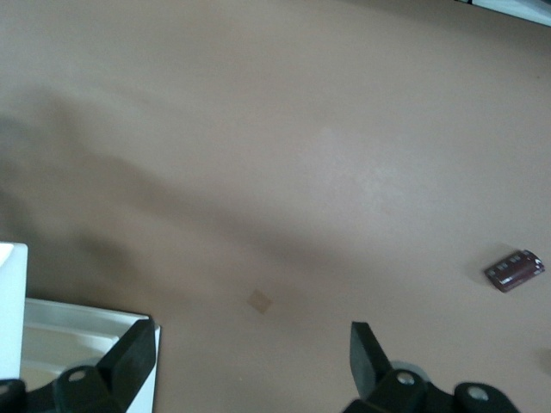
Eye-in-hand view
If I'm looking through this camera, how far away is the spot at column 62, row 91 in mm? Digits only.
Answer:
512
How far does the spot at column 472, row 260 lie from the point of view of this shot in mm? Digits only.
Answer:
414
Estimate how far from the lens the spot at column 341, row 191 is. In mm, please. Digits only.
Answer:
441
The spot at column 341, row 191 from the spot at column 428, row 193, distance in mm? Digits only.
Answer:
109
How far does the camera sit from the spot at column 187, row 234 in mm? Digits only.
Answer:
479
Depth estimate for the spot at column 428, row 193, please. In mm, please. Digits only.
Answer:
422
